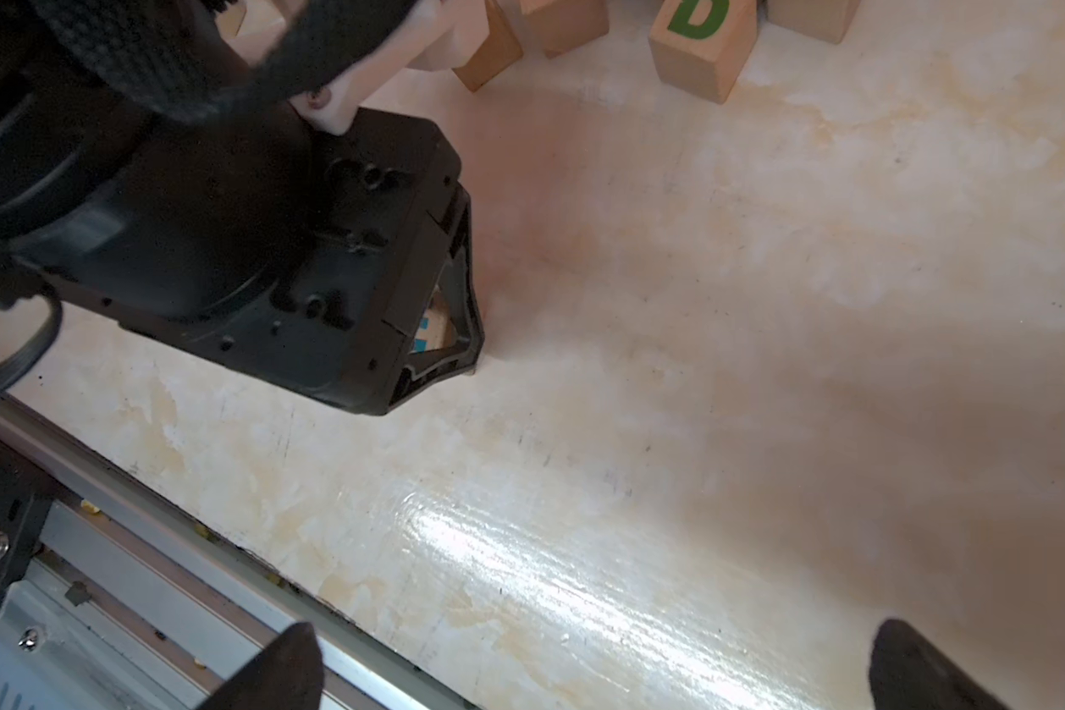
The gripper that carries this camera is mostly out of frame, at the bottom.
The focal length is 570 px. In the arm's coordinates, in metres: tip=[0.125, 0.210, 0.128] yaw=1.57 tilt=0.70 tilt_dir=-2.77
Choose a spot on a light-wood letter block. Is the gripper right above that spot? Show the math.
Light-wood letter block: pixel (702, 38)
Spot straight below the gripper: (684, 550)
Offset right in the image ≈ 0.013 m
Offset up in the image ≈ 0.169 m
Image right, in the arm's axes = (cos(yaw), sin(yaw)) = (cos(1.57), sin(1.57)) = (0.001, 1.000)
Image up, in the arm's axes = (-sin(yaw), cos(yaw)) = (-1.000, 0.001)
Move = offset right · image right + offset up · image up = 0.013 · (0.001, 1.000) + 0.169 · (-1.000, 0.001) = (-0.169, 0.013) m
Goal = tip + move = (0.125, 0.210) + (-0.169, 0.013) = (-0.044, 0.223) m
Distance to move = √((-0.169)² + 0.013²) = 0.169 m
Lined up (within 0.02 m)? 0.169 ≥ 0.02, so no
